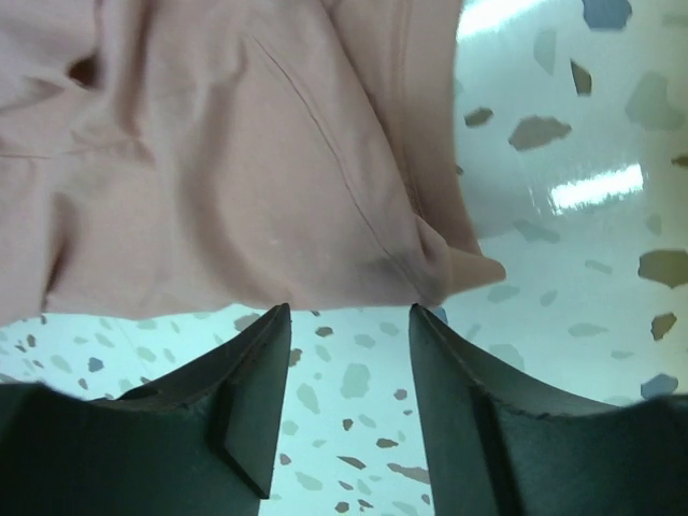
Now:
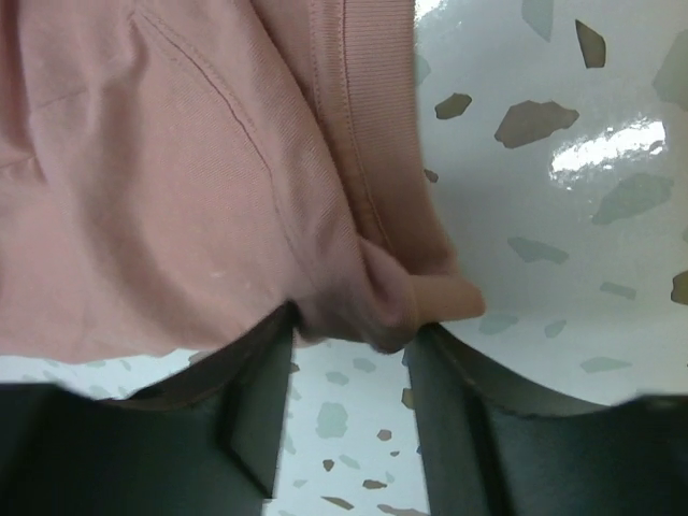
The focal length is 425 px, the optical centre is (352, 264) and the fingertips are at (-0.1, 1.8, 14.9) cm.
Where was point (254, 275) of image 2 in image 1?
[306, 245]
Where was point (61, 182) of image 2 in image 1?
[167, 157]
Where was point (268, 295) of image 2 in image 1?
[321, 260]
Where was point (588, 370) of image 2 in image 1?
[574, 334]
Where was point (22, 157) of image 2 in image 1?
[125, 139]
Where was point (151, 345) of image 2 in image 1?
[216, 301]
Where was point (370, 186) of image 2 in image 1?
[414, 176]
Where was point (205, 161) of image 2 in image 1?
[281, 149]
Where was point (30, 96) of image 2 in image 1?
[150, 90]
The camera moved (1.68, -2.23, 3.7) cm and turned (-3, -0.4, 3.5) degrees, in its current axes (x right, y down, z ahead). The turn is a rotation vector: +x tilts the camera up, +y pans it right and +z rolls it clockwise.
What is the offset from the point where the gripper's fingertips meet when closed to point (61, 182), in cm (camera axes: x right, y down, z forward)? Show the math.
Same point in image 1: (167, 157)
Lens distortion: small
Corrected for the turn = (167, 157) rotated by (3, 0.4, -3.5) degrees = (161, 145)
Shift in x = 161 - 61 = 100 px
Pixels from centre = 161 - 352 = -191 px
Depth = (focal length * move right - pixels from centre * move ahead) / shift = (425 * 1.68 - (-191) * 3.7) / 100 = (714 - (-706.7)) / 100 = 1420.7 / 100 = 14.2 cm
Right of the camera: about -9.9 cm
Down from the camera: about -2.8 cm
Offset = (right, down, depth) - fingertips = (-9.9, -2.8, 14.2) - (-0.1, 1.8, 14.9) = (-9.8, -4.6, -0.7) cm
Between the fingers? no
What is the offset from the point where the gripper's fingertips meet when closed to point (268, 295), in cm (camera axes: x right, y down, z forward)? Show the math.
Same point in image 1: (321, 260)
Lens distortion: small
Corrected for the turn = (321, 260) rotated by (3, 0.4, -3.5) degrees = (323, 240)
Shift in x = 323 - 268 = 55 px
Pixels from centre = 323 - 352 = -29 px
Depth = (focal length * move right - pixels from centre * move ahead) / shift = (425 * 1.68 - (-29) * 3.7) / 55 = (714 - (-107.3)) / 55 = 821.3 / 55 = 14.9 cm
Right of the camera = (x - centre x) * depth / focal length = (268 - 352) * 14.9 / 425 = -2.9 cm
Down from the camera = (y - centre y) * depth / focal length = (295 - 264) * 14.9 / 425 = 1.1 cm
Offset = (right, down, depth) - fingertips = (-2.9, 1.1, 14.9) - (-0.1, 1.8, 14.9) = (-2.8, -0.7, 0.0) cm
Between the fingers? maybe
